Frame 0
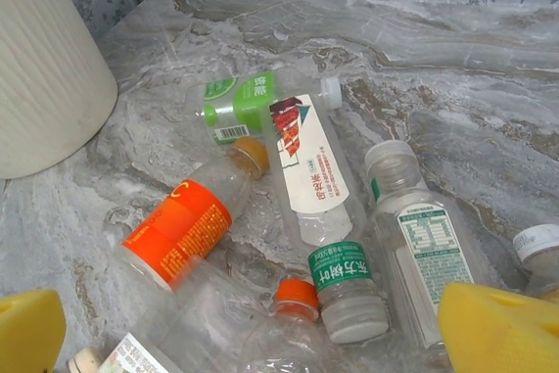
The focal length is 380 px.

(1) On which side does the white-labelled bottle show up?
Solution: right
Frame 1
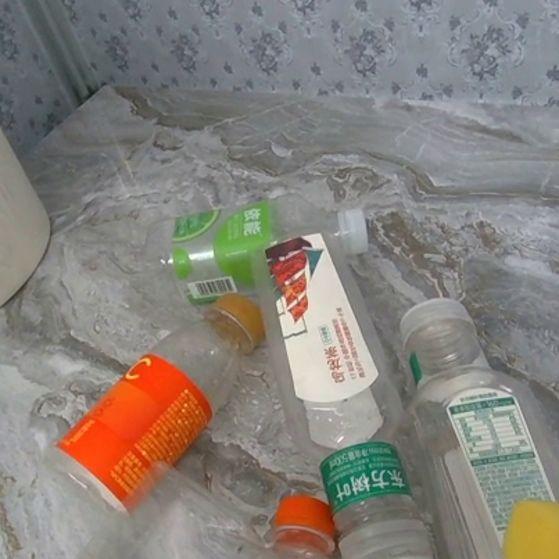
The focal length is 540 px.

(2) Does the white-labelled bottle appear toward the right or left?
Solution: right
